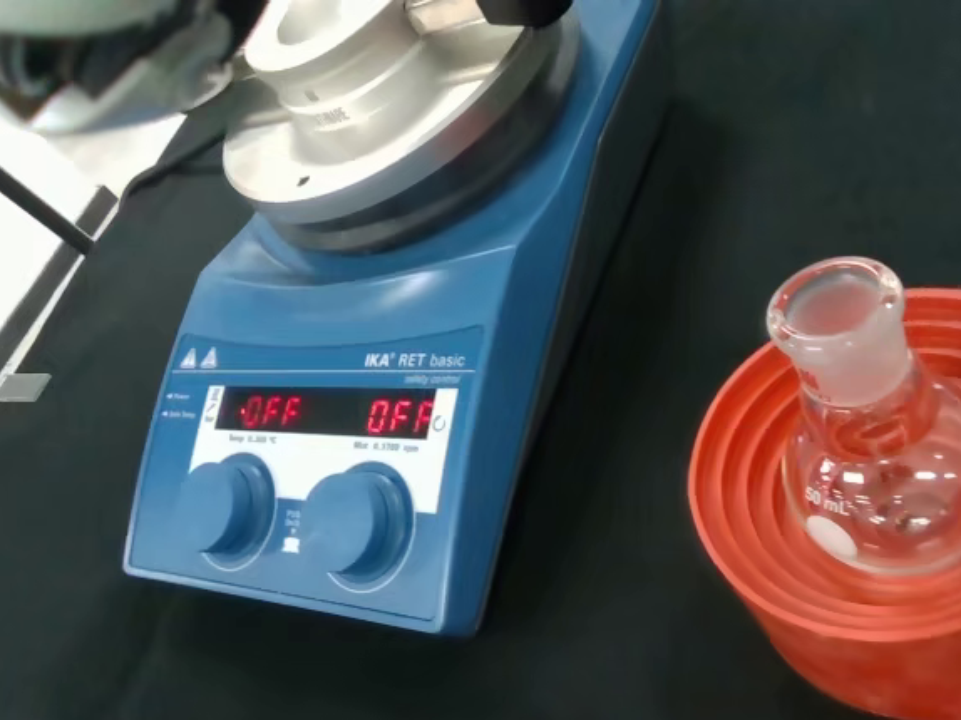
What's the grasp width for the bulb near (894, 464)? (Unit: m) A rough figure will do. 0.04 metres
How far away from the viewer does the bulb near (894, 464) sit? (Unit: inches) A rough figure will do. 9 inches
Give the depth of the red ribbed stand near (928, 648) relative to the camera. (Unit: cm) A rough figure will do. 21 centimetres
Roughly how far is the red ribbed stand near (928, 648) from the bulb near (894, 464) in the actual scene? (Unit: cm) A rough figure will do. 4 centimetres
